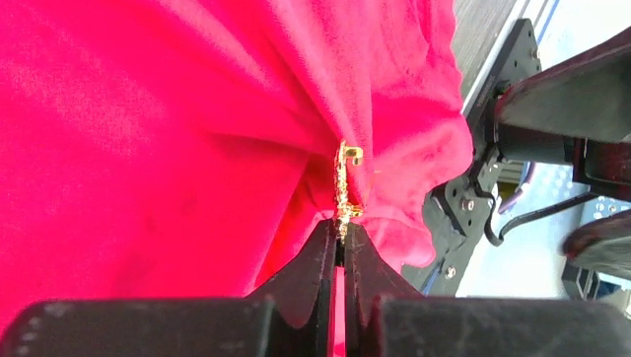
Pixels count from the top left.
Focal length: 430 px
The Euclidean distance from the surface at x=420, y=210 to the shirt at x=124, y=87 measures 17.7 cm.
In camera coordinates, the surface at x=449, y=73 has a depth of 27.7 cm.
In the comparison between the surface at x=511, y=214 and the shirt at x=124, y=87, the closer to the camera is the shirt at x=124, y=87.
